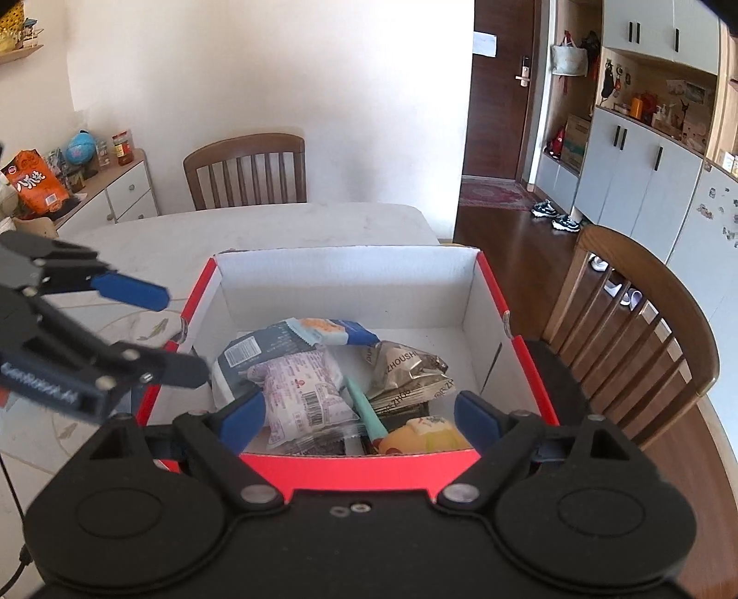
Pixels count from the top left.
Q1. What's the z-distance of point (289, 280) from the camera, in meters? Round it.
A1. The camera is separated from point (289, 280) by 0.35 m.

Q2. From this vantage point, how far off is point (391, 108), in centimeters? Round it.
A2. In this image, the depth of point (391, 108) is roughly 106 cm.

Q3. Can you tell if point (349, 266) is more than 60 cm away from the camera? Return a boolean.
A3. False

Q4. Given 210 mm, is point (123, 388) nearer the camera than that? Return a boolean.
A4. True

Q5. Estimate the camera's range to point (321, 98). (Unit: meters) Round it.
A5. Point (321, 98) is at a depth of 1.03 m.

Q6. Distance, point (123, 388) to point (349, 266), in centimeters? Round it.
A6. distance from point (123, 388) to point (349, 266) is roughly 26 cm

